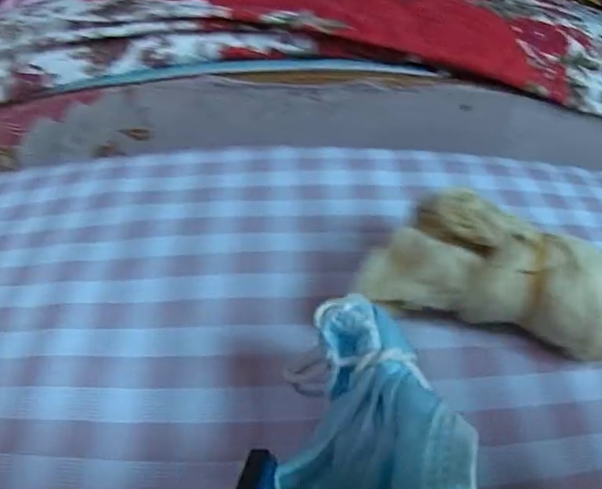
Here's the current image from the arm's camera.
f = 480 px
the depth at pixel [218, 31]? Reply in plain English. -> It's about 0.327m away.
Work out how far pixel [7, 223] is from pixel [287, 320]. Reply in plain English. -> 0.182m or so.
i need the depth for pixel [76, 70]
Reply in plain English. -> It's 0.320m away.
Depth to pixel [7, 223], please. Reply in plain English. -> That's 0.242m.
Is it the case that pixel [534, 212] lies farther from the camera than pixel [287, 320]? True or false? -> True
